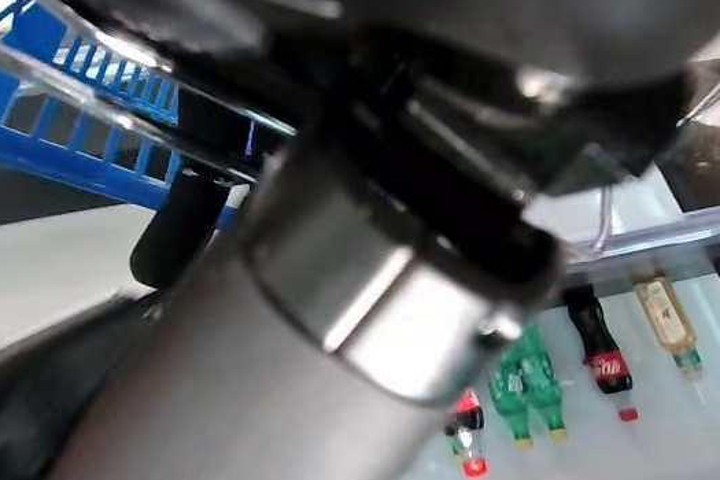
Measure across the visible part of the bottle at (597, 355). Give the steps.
True span ≈ 6.0 cm
Edge pixels: (586, 361), (617, 347)
Apparent span = √((617 - 586)² + (361 - 347)²) = 34 px
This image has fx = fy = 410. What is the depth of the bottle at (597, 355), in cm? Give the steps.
Depth = focal length · true span / apparent span = 410 · 6.0 / 34 = 72.4 cm
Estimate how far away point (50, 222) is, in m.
0.827
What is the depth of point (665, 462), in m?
0.709
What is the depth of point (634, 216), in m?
0.884
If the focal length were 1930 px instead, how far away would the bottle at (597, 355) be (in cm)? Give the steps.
Depth = focal length · true span / apparent span = 1930 · 6.0 / 34 = 340.6 cm
